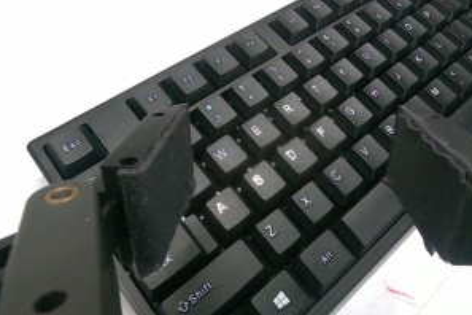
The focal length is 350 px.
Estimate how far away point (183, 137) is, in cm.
10.3
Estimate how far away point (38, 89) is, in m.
0.171
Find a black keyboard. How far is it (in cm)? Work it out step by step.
Position in the image: (447, 43)
Endpoints: (284, 9), (404, 233)
Span in the image = sqrt((404 - 284)^2 + (233 - 9)^2) = 254 px
True span ≈ 12.9 cm
Depth = focal length * true span / span in the image = 350 * 12.9 / 254 = 17.8 cm
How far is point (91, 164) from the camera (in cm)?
13.9
